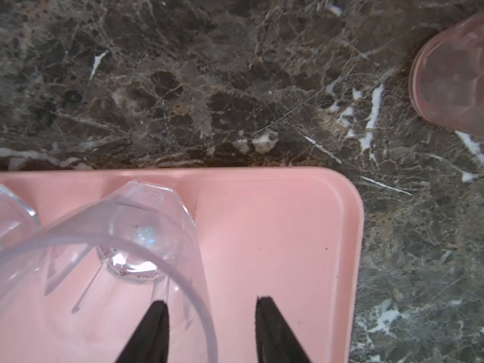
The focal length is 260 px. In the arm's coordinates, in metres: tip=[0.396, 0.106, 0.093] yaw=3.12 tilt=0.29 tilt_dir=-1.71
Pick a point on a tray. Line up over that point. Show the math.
Tray: at (280, 219)
Spot straight below the gripper: (205, 224)
Gap right in the picture ≈ 0.050 m
Gap up in the picture ≈ 0.002 m
Picture right, in the arm's axes = (cos(yaw), sin(yaw)) = (cos(3.12), sin(3.12)) = (-1.000, 0.022)
Picture up, in the arm's axes = (-sin(yaw), cos(yaw)) = (-0.022, -1.000)
Move = gap right · picture right + gap up · picture up = 0.050 · (-1.000, 0.022) + 0.002 · (-0.022, -1.000) = (-0.050, -0.001) m
Target = tip + move = (0.396, 0.106) + (-0.050, -0.001) = (0.346, 0.105) m
Distance to move = √((-0.050)² + (-0.001)²) = 0.050 m
Lined up before moving (within 0.02 m)? 0.050 ≥ 0.02, so no
